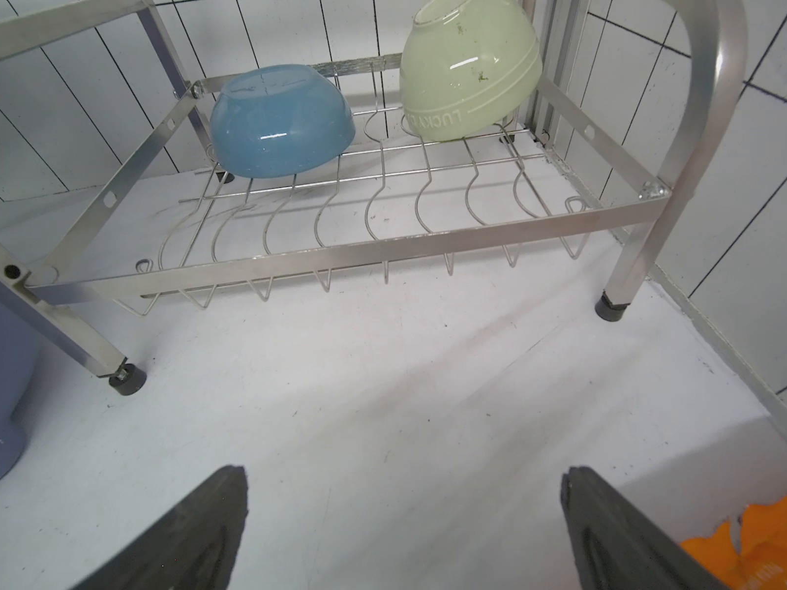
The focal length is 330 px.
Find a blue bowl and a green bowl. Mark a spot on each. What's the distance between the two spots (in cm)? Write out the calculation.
Blue bowl: pixel (281, 122), depth: about 23.3 cm
Green bowl: pixel (468, 72), depth: about 22.2 cm
Difference in the image plane: about 13.2 cm
Depth difference = 23.3 - 22.2 = 1.1 cm
Total distance = sqrt(difference in the image plane^2 + depth difference^2) = sqrt(13.2^2 + 1.1^2) = 13.2 cm
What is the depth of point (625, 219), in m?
0.15
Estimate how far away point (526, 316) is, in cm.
22.0
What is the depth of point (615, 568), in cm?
7.5
